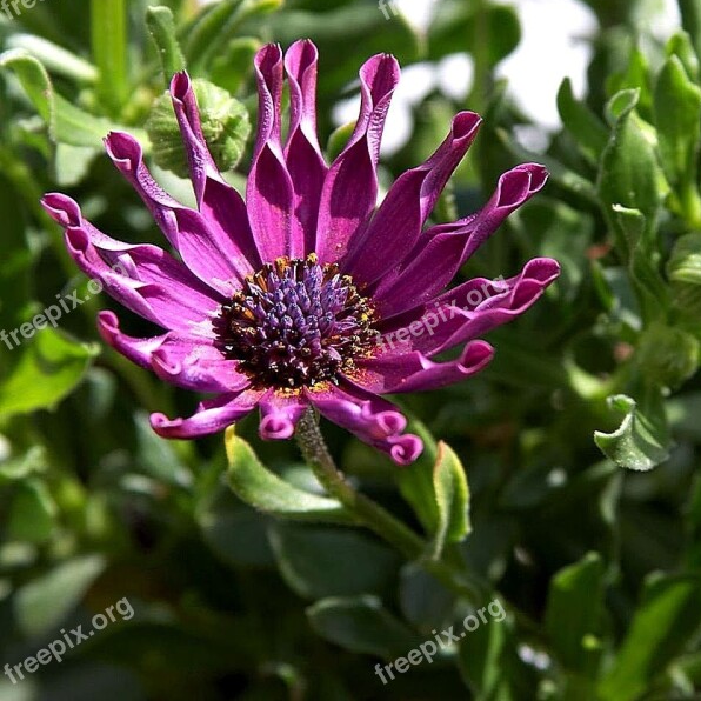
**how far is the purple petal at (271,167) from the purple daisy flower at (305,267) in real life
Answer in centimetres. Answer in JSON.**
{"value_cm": 1.5}

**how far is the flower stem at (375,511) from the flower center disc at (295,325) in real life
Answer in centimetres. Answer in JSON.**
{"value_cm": 2.1}

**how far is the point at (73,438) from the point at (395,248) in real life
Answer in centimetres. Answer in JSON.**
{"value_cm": 9.0}

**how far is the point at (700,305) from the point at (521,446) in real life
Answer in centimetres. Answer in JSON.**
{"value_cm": 6.3}

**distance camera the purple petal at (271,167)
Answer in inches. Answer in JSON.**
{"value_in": 7.6}

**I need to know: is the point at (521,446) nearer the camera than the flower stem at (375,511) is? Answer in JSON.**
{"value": false}

